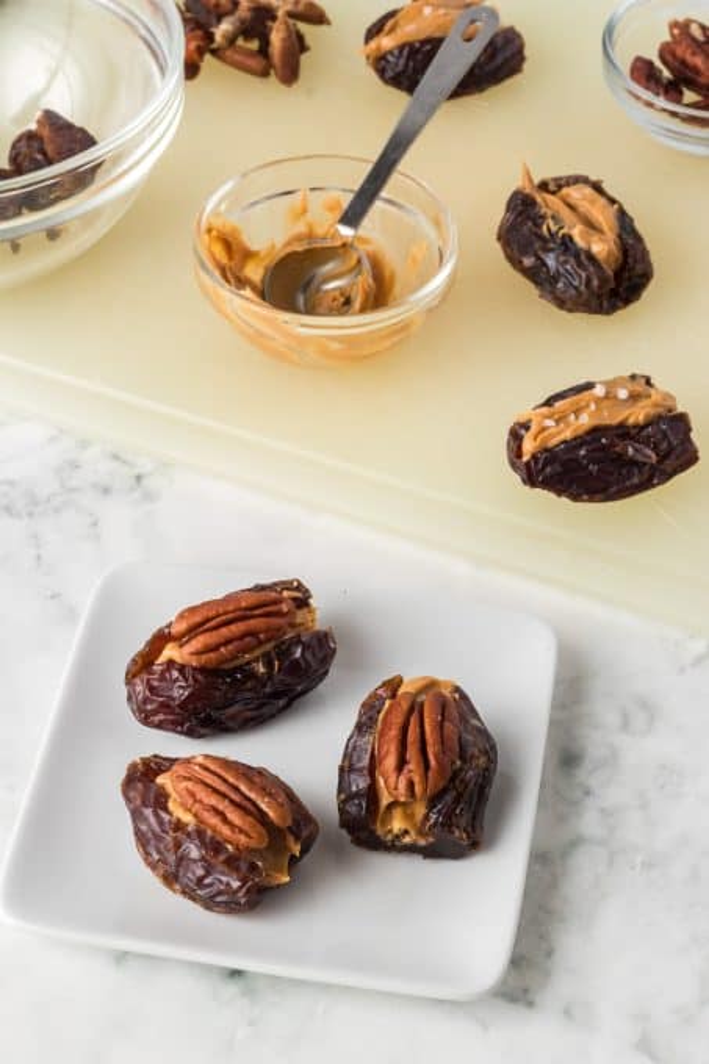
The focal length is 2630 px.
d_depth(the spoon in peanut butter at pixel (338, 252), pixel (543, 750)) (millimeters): 89
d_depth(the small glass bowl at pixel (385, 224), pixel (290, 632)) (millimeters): 97
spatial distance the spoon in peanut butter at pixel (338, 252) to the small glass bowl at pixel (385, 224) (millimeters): 19
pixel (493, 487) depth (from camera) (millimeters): 639
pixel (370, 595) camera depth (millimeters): 613
